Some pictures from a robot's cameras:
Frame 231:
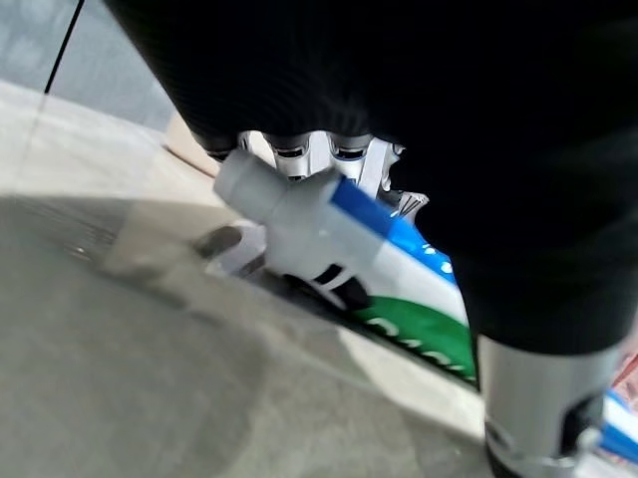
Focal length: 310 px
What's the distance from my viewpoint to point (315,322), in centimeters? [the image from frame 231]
approx. 11.2 cm
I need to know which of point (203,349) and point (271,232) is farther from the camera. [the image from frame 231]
point (271,232)
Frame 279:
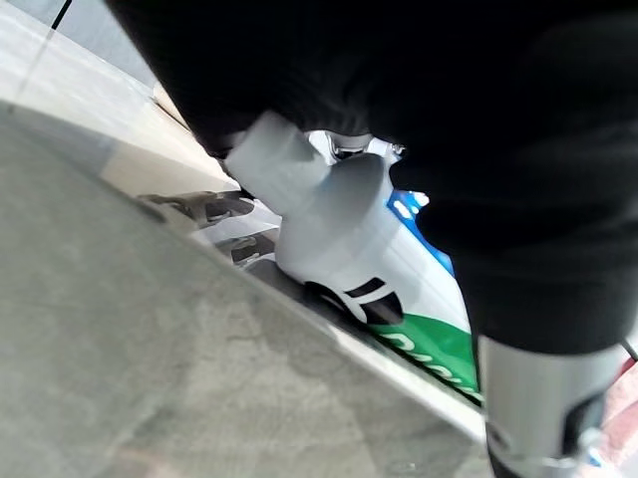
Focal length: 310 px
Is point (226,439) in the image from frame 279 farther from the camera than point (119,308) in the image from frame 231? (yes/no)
yes
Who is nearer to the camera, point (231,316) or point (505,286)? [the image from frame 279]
point (505,286)
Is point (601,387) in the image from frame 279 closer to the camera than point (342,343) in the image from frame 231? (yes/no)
yes
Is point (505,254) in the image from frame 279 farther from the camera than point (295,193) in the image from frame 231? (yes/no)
no
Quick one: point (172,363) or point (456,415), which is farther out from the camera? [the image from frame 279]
point (456,415)
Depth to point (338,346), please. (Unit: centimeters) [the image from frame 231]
approx. 10.7 cm
